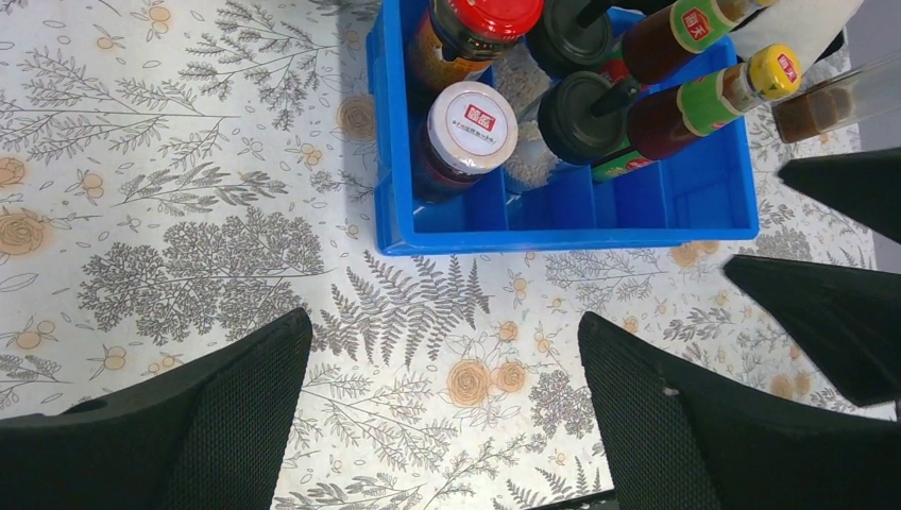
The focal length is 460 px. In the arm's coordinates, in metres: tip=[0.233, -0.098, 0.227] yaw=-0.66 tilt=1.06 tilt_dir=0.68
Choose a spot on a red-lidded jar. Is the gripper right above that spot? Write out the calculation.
Red-lidded jar: pixel (471, 29)
Going straight down, the gripper lands at: (341, 321)
Error right in the image ≈ 0.048 m
Error up in the image ≈ 0.171 m
Image right, in the arm's axes = (cos(yaw), sin(yaw)) = (cos(-0.66), sin(-0.66)) = (0.790, -0.613)
Image up, in the arm's axes = (-sin(yaw), cos(yaw)) = (0.613, 0.790)
Move = error right · image right + error up · image up = 0.048 · (0.790, -0.613) + 0.171 · (0.613, 0.790) = (0.143, 0.106) m
Goal = tip + move = (0.233, -0.098) + (0.143, 0.106) = (0.376, 0.008) m
Length of the move = √(0.143² + 0.106²) = 0.178 m
Lined up (within 0.02 m)? 0.178 ≥ 0.02, so no
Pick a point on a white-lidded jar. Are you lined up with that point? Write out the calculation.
White-lidded jar: pixel (464, 138)
Going straight down, the gripper lands at: (341, 321)
Error right in the image ≈ 0.057 m
Error up in the image ≈ 0.117 m
Image right, in the arm's axes = (cos(yaw), sin(yaw)) = (cos(-0.66), sin(-0.66)) = (0.790, -0.613)
Image up, in the arm's axes = (-sin(yaw), cos(yaw)) = (0.613, 0.790)
Move = error right · image right + error up · image up = 0.057 · (0.790, -0.613) + 0.117 · (0.613, 0.790) = (0.117, 0.057) m
Goal = tip + move = (0.233, -0.098) + (0.117, 0.057) = (0.350, -0.041) m
Length of the move = √(0.117² + 0.057²) = 0.130 m
Lined up (within 0.02 m)? 0.130 ≥ 0.02, so no
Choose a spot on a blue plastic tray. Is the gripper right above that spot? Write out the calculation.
Blue plastic tray: pixel (683, 201)
Going straight down, the gripper lands at: (341, 321)
Error right in the image ≈ 0.349 m
Error up in the image ≈ 0.129 m
Image right, in the arm's axes = (cos(yaw), sin(yaw)) = (cos(-0.66), sin(-0.66)) = (0.790, -0.613)
Image up, in the arm's axes = (-sin(yaw), cos(yaw)) = (0.613, 0.790)
Move = error right · image right + error up · image up = 0.349 · (0.790, -0.613) + 0.129 · (0.613, 0.790) = (0.355, -0.112) m
Goal = tip + move = (0.233, -0.098) + (0.355, -0.112) = (0.588, -0.210) m
Length of the move = √(0.355² + (-0.112)²) = 0.372 m
Lined up (within 0.02 m)? 0.372 ≥ 0.02, so no
